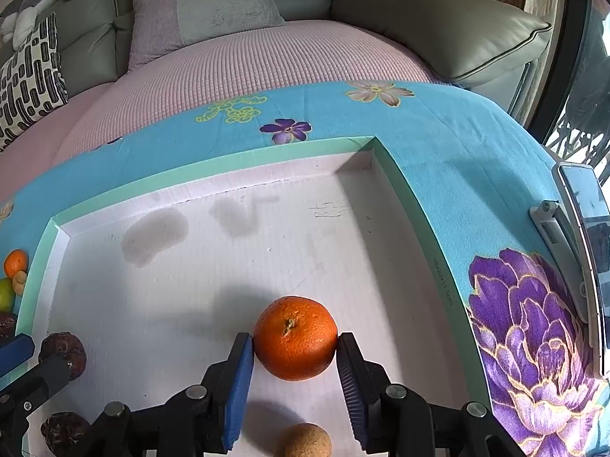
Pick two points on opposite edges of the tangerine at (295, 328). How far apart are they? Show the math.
Actual span ≈ 3.7 cm
Opposite edges: (286, 379), (302, 298)
Span in the image = √((302 − 286)² + (379 − 298)²) = 83 px
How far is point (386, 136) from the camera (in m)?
0.220
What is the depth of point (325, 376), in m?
0.133
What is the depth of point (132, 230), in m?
0.195
